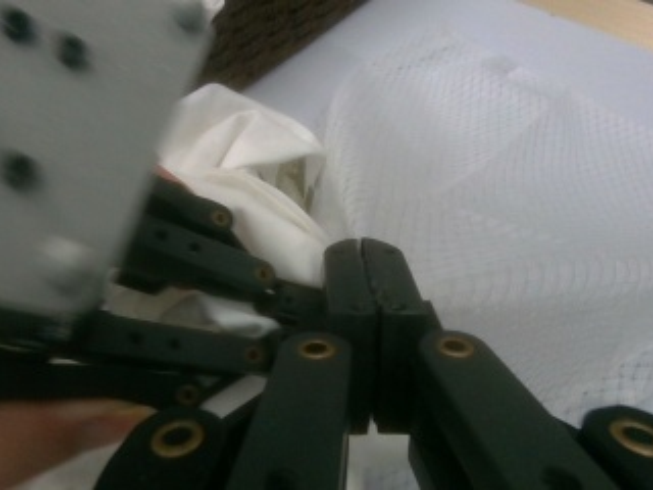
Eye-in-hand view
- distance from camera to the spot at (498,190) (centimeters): 27.6
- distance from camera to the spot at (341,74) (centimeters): 34.2
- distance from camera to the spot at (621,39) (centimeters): 34.2
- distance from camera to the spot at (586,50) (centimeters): 33.8
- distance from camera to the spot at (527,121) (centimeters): 30.4
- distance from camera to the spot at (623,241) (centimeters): 25.1
